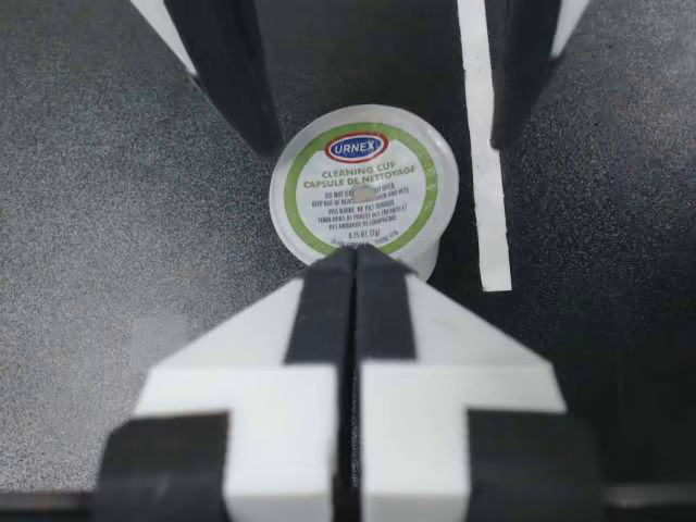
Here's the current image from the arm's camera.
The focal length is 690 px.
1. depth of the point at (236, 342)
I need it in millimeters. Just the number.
80
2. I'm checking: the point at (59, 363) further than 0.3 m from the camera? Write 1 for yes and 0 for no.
0
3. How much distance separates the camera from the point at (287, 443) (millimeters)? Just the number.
63
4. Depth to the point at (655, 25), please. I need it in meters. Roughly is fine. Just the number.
0.23
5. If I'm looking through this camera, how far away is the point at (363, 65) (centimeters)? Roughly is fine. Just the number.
24
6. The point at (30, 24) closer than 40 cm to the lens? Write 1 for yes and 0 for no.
1
